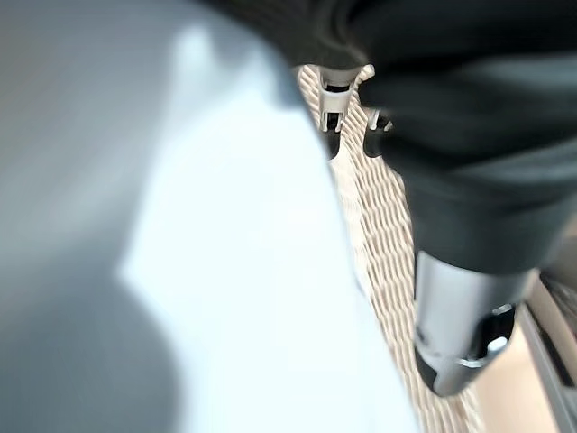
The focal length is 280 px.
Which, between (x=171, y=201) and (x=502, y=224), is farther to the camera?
(x=171, y=201)

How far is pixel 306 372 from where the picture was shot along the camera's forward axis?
0.090 metres

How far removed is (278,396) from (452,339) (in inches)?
2.22

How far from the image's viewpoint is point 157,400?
75mm

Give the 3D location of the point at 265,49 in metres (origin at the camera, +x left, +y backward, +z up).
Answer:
(0.008, -0.079, 0.052)

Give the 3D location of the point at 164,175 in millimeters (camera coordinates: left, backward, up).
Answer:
(39, -85, 17)

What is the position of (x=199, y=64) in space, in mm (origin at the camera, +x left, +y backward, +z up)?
(27, -80, 48)

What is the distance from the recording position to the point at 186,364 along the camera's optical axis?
0.261 feet

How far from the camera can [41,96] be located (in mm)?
76

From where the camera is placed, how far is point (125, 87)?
0.081 metres

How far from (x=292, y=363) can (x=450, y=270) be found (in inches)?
2.13

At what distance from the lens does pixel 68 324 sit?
7.4 cm

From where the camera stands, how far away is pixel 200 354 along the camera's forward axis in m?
0.081

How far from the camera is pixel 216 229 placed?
0.285ft

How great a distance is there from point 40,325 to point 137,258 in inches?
1.08

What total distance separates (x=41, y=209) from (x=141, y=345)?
4.5 centimetres

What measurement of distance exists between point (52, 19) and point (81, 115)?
25mm

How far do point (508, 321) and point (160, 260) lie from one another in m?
0.101

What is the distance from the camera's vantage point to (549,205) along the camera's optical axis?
0.188ft
